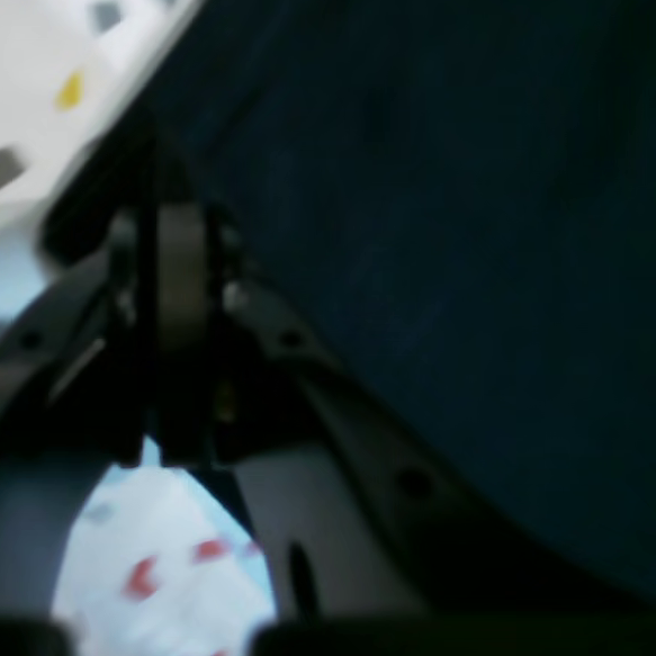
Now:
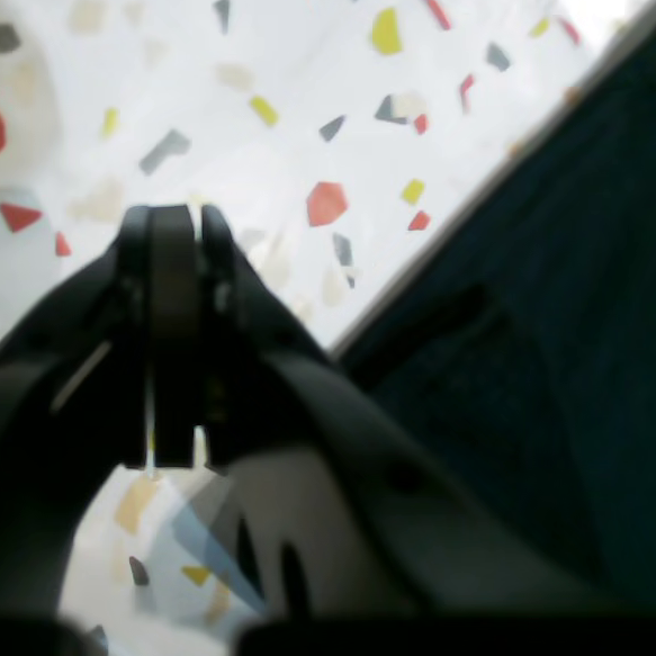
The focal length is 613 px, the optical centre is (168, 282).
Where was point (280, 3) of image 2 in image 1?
out of view
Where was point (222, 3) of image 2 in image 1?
out of view
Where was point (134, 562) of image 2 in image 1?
out of view
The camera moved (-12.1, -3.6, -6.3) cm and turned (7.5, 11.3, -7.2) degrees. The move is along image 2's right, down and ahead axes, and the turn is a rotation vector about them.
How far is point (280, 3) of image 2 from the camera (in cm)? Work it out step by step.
Match in image 1: out of view, so can't triangulate
Depth by eye ~ 15.9 cm
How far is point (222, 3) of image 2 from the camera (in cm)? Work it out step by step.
Match in image 1: out of view, so can't triangulate
Depth by eye ~ 15.3 cm
